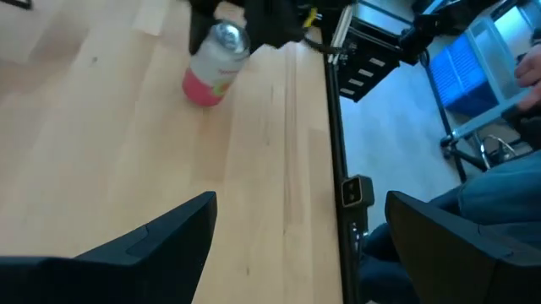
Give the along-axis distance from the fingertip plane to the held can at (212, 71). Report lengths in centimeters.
27.3 centimeters or so.
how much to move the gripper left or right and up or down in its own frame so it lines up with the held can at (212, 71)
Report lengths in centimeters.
The gripper should go 8.9 centimeters to the left and 3.6 centimeters up.
